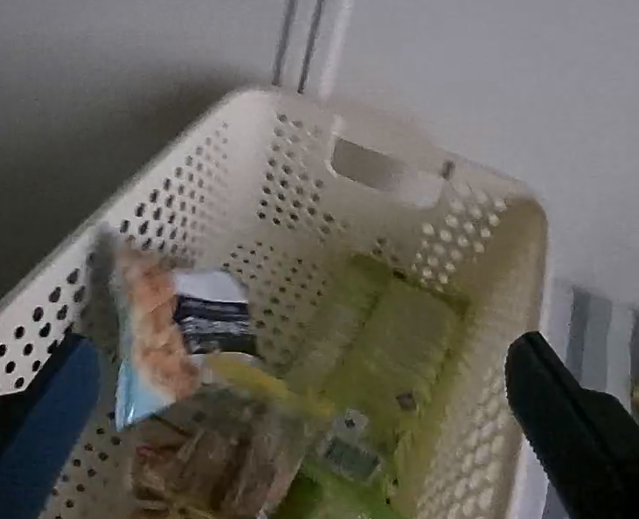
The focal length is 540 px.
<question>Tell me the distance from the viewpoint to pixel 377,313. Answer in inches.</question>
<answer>11.3</answer>
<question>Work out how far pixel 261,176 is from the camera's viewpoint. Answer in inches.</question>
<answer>13.3</answer>
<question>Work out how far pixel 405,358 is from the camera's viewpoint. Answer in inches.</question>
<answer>10.6</answer>
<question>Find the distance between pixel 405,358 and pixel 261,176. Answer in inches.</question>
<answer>5.8</answer>
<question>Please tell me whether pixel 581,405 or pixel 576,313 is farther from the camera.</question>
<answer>pixel 576,313</answer>
